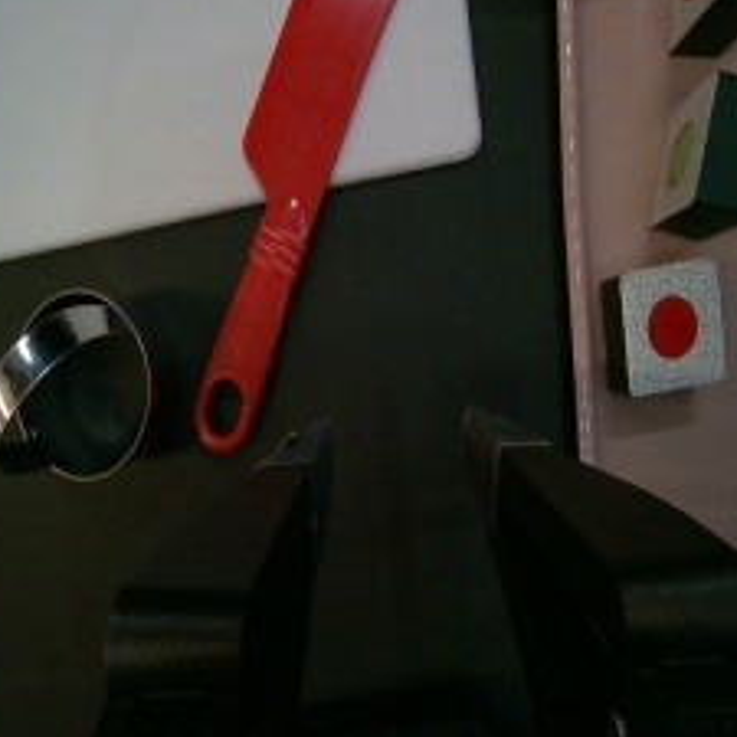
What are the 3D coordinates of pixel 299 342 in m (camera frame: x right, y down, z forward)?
(-0.030, -0.008, 0.224)

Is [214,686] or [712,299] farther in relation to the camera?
[712,299]

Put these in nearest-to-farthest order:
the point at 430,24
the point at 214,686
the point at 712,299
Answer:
the point at 214,686
the point at 712,299
the point at 430,24

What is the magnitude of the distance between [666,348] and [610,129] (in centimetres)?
7.4

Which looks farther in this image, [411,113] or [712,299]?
[411,113]

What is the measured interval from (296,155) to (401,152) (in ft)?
0.14

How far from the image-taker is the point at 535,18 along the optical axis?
8.57 inches

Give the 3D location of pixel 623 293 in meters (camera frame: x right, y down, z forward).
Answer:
(0.097, -0.022, 0.194)

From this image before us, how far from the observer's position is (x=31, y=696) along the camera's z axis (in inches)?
9.10

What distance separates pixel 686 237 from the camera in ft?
0.69

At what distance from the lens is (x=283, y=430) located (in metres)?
0.22

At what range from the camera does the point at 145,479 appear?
22.7 centimetres

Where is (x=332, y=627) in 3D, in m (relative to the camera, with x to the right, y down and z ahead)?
(-0.016, 0.085, 0.223)

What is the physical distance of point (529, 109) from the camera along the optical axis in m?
0.22

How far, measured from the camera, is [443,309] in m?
0.22

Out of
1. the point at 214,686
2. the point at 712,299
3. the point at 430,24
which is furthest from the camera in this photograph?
the point at 430,24

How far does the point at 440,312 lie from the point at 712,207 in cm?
10.3

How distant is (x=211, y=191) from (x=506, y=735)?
21.8cm

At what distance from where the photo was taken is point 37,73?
22.7 cm

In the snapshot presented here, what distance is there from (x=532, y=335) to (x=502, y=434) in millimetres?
106

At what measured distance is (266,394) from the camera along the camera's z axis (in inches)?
8.83

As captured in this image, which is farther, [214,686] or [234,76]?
[234,76]
